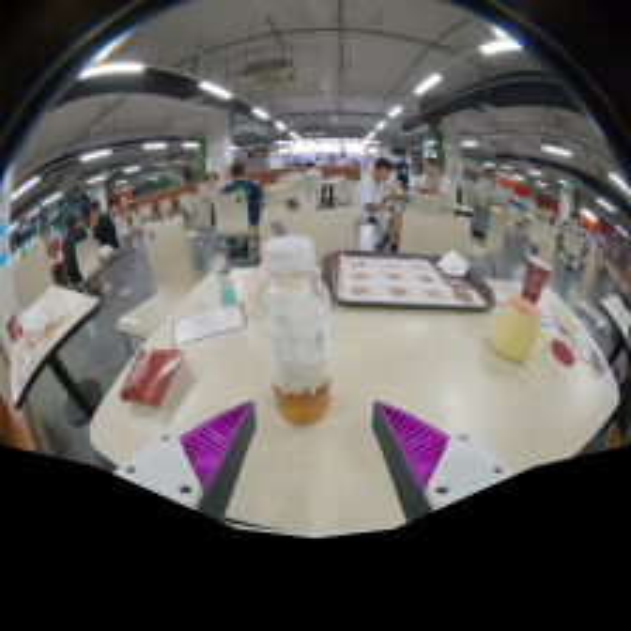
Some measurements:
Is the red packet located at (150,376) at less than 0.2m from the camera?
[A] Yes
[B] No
[B] No
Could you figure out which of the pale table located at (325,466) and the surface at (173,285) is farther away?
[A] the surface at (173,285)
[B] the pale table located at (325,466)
[A] the surface at (173,285)
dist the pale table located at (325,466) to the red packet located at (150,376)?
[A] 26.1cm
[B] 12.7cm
[A] 26.1cm
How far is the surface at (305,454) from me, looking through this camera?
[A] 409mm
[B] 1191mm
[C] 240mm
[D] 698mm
[C] 240mm
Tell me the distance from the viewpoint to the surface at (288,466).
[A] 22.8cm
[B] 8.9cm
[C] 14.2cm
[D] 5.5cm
[A] 22.8cm
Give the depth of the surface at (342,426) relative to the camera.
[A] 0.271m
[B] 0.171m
[A] 0.271m
